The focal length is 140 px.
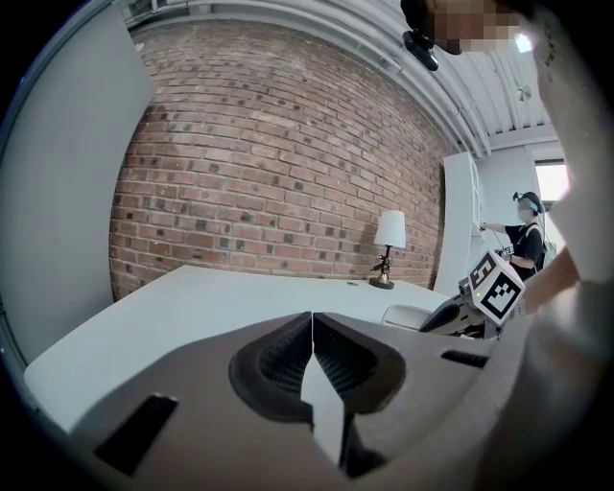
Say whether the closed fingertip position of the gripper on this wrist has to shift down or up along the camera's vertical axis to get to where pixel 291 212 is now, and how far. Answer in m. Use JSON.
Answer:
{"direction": "up", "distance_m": 0.187}

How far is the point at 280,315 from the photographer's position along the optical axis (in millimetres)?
310

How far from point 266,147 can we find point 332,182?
339mm

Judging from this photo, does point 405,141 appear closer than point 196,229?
No

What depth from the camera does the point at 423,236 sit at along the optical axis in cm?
97.3

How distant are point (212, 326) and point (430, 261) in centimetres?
150.2

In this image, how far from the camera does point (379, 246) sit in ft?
2.624

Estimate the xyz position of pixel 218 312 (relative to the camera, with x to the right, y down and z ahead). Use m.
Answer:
(-0.191, 0.144, 0.259)

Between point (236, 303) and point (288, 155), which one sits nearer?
point (236, 303)

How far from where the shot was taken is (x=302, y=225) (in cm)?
62.7

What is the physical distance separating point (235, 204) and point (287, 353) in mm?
573

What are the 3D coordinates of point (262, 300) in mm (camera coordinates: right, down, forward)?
(-123, 151, 359)

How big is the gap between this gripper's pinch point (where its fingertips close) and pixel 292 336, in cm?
3.7

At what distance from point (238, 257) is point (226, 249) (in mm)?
55

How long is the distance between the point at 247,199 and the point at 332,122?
59.8 centimetres

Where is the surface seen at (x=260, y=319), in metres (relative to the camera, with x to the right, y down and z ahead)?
(-0.101, 0.160, 0.274)

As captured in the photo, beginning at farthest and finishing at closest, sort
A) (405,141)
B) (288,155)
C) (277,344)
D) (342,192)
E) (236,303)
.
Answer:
(405,141) > (342,192) > (288,155) > (236,303) > (277,344)

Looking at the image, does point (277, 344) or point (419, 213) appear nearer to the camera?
point (277, 344)

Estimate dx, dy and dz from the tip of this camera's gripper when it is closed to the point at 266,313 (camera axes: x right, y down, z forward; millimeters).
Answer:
(-105, 105, 194)

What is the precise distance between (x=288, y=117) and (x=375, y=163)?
21.10 inches

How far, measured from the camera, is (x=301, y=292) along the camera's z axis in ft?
1.526

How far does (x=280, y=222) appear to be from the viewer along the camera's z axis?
592 millimetres

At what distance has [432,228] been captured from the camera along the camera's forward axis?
1.020 meters

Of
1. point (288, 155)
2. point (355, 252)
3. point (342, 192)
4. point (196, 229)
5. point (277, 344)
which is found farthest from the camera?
point (355, 252)

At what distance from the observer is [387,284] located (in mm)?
642

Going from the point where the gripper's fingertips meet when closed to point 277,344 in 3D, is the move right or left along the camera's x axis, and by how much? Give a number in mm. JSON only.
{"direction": "left", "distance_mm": 24}

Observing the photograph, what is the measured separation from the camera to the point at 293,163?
582 millimetres
